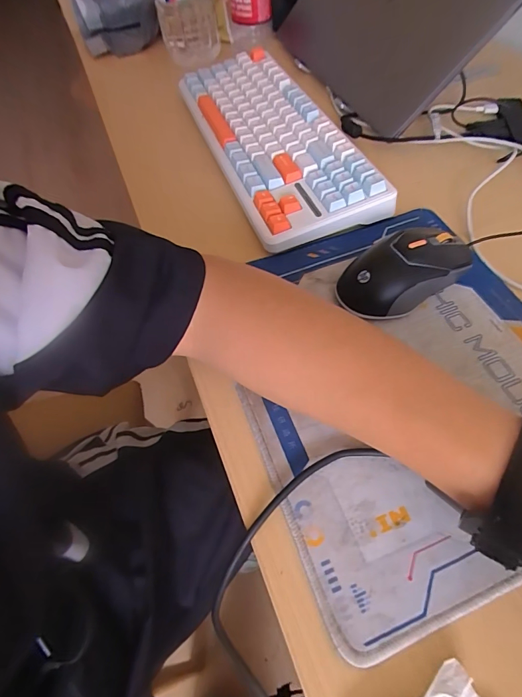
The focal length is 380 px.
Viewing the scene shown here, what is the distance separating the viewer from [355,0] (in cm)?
54.9

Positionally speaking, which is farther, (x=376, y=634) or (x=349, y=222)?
(x=349, y=222)

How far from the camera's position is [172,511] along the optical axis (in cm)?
45.0

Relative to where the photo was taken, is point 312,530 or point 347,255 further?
point 347,255

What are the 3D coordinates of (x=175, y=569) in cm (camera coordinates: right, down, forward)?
(-9.5, 25.0, 44.3)

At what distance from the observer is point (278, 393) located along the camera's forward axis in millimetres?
241

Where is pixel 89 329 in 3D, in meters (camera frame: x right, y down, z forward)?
(-0.100, -0.011, 0.231)

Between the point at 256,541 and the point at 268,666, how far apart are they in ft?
2.569

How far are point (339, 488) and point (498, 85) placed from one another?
61.9 cm

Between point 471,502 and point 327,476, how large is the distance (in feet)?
0.314

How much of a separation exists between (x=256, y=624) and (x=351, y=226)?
0.870 m

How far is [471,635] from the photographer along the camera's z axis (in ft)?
0.669

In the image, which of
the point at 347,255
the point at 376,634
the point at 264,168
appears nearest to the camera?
the point at 376,634

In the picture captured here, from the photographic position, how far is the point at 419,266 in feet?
0.975

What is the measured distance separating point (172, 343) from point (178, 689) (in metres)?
0.731

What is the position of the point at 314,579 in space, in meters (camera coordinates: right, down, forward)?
(0.032, 0.132, 0.222)

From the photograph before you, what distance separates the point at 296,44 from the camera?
65.3 cm

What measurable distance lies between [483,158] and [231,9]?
1.747 ft

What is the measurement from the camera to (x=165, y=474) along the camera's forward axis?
47.5cm

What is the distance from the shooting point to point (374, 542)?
22.8 centimetres

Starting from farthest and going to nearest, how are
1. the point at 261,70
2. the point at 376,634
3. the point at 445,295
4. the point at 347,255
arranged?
the point at 261,70
the point at 347,255
the point at 445,295
the point at 376,634

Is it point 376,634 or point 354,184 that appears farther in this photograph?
point 354,184

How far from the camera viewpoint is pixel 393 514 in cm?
23.5
